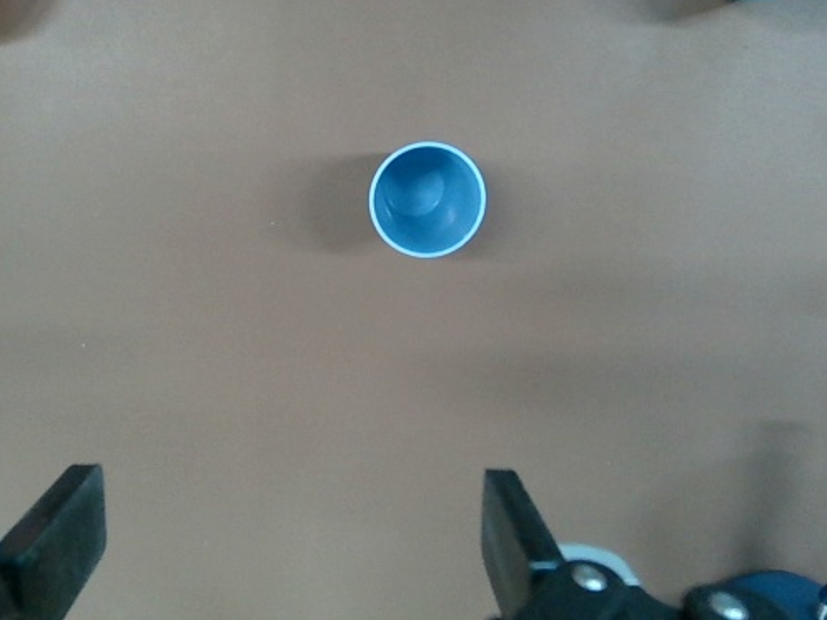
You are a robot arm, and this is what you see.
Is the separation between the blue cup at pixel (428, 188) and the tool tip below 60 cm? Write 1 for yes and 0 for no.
1
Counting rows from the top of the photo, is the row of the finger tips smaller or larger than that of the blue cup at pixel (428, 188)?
larger
